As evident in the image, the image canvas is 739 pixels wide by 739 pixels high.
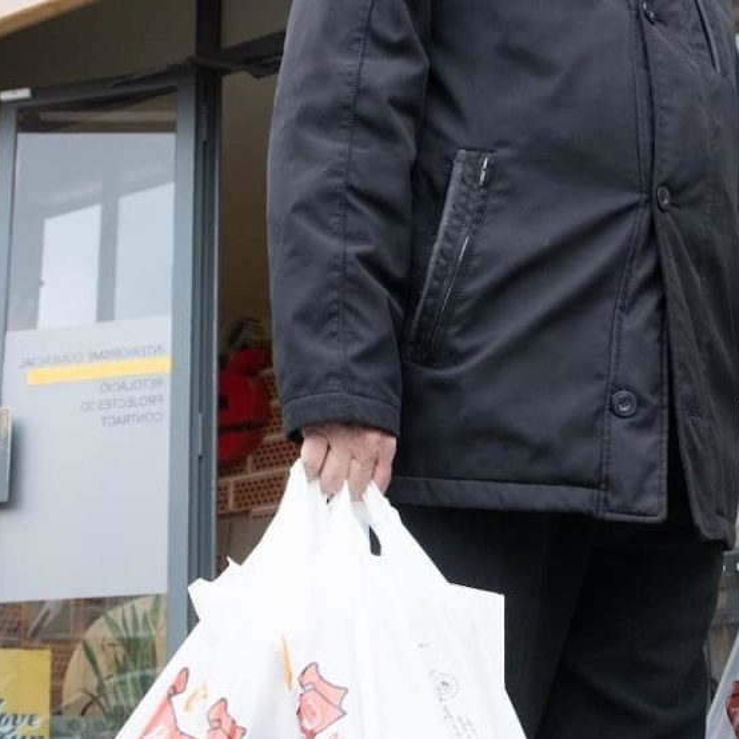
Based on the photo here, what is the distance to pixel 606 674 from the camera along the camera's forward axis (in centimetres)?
162

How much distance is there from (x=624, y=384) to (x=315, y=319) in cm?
35

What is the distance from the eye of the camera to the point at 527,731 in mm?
1569

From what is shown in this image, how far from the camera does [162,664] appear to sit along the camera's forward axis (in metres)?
4.39

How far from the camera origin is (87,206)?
5088mm

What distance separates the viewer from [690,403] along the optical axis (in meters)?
1.60

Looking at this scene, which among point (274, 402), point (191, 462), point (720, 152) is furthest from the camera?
point (274, 402)

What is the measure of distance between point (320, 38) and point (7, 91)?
3.99m

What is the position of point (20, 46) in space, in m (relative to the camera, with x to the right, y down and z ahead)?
(-1.41, -1.31, 5.77)

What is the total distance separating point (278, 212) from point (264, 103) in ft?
14.0

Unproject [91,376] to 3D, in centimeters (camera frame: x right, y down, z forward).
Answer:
(-95, 3, 482)

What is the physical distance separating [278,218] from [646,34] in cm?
51

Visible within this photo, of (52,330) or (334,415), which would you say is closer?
(334,415)

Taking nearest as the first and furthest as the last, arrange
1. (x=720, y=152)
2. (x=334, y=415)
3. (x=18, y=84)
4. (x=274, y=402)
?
(x=334, y=415) → (x=720, y=152) → (x=18, y=84) → (x=274, y=402)

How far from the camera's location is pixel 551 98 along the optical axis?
63.5 inches

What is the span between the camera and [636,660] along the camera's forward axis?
1.62 meters

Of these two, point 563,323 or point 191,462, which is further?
point 191,462

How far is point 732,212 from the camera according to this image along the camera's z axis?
1.77 m

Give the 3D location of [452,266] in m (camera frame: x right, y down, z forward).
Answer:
(0.09, -0.11, 1.56)

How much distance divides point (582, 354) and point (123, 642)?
3.35 m

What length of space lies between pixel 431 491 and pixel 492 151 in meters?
0.39

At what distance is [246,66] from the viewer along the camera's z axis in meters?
5.04

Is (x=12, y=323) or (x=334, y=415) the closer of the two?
(x=334, y=415)
